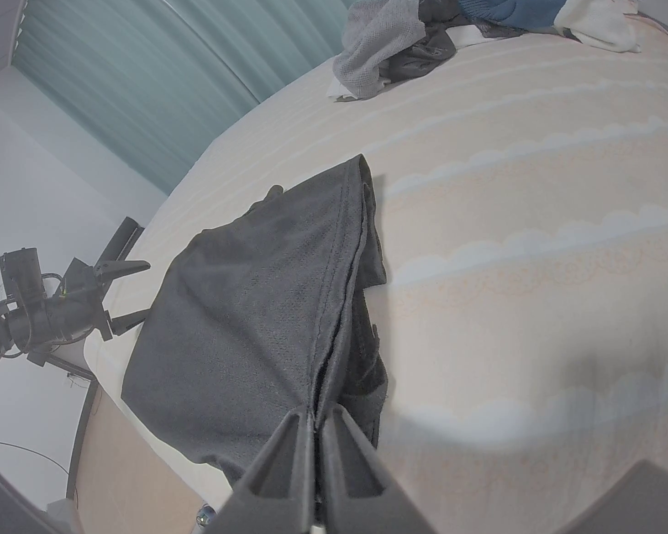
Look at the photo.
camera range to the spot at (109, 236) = 1.823 m
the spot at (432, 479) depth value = 0.065 m
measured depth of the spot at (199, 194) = 0.549 m
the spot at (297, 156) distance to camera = 0.307 m
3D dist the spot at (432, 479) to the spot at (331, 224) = 0.146 m
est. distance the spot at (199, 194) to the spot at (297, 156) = 0.386 m
